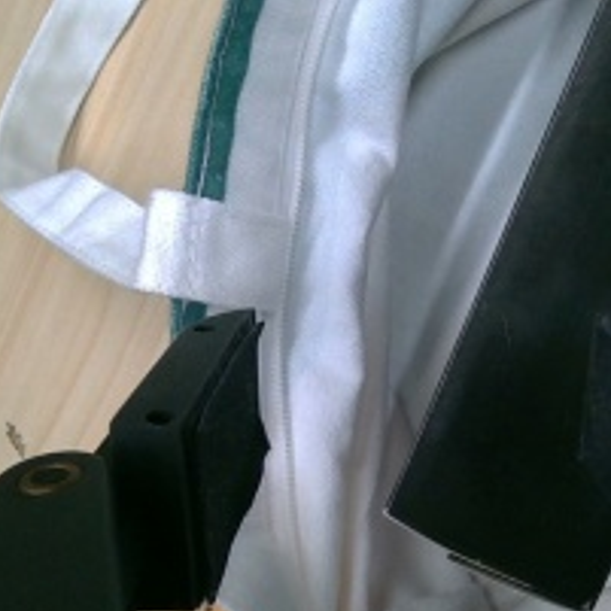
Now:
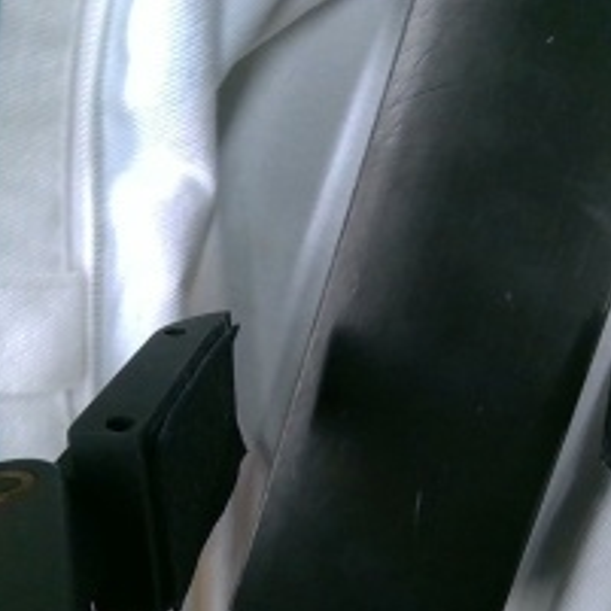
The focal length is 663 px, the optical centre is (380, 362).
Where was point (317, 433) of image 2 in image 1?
[483, 356]
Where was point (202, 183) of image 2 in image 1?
[387, 156]
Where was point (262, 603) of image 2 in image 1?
[419, 500]
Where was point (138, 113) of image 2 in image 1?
[345, 95]
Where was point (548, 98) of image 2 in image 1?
out of view
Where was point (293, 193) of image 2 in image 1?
[447, 180]
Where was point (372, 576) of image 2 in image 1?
[519, 482]
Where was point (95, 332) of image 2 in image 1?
[289, 269]
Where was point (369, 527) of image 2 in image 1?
[520, 440]
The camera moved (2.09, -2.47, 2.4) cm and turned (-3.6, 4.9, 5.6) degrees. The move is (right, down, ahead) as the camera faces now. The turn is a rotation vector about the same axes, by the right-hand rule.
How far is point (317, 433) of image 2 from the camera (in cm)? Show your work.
Same point in image 1: (483, 356)
Lens distortion: small
Corrected for the turn = (483, 356) rotated by (3.6, -4.9, -5.6) degrees = (423, 307)
Shift in y = 307 - 433 = -126 px
Pixels from centre = 307 - 362 = -55 px
Depth = (focal length * move down - pixels from centre * move ahead) / shift = (663 * (-2.47) - (-55) * 2.4) / (-126) = (-1637.61 - (-132)) / (-126) = -1505.61 / (-126) = 11.9 cm
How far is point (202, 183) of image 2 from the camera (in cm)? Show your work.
Same point in image 1: (387, 156)
Lens distortion: small
Corrected for the turn = (387, 156) rotated by (3.6, -4.9, -5.6) degrees = (307, 112)
Shift in x = 307 - 202 = 105 px
Pixels from centre = 307 - 380 = -73 px
Depth = (focal length * move right - pixels from centre * move ahead) / shift = (663 * 2.09 - (-73) * 2.4) / 105 = (1385.67 - (-175.2)) / 105 = 1560.87 / 105 = 14.9 cm
